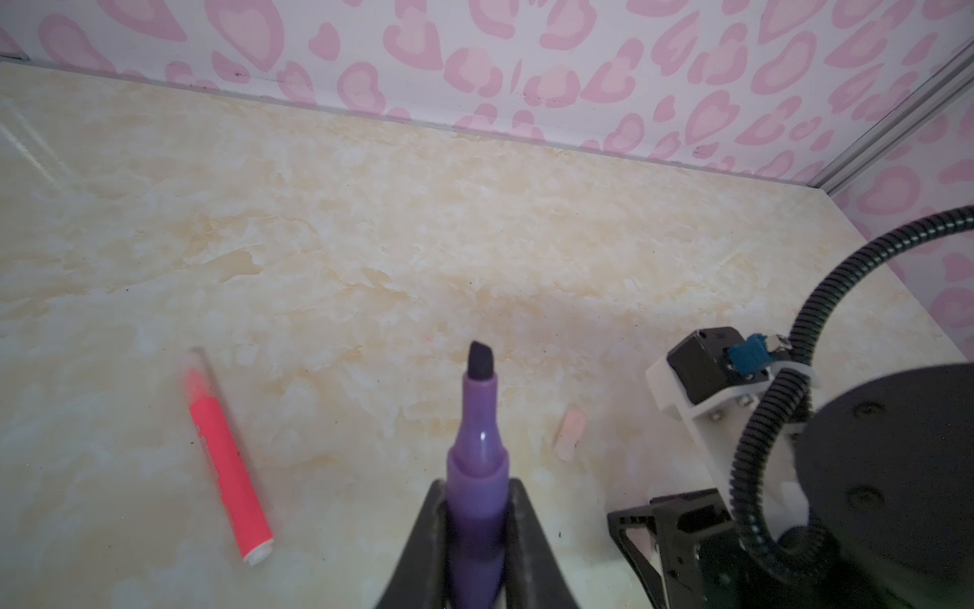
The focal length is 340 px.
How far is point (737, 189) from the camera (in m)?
0.522
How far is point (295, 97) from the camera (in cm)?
42.1
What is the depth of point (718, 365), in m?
0.164
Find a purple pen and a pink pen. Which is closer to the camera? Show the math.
Purple pen: pixel (478, 463), depth ≈ 6.9 cm
Pink pen: pixel (227, 463), depth ≈ 20.4 cm
Depths: 6.9 < 20.4
Closer to the camera: purple pen
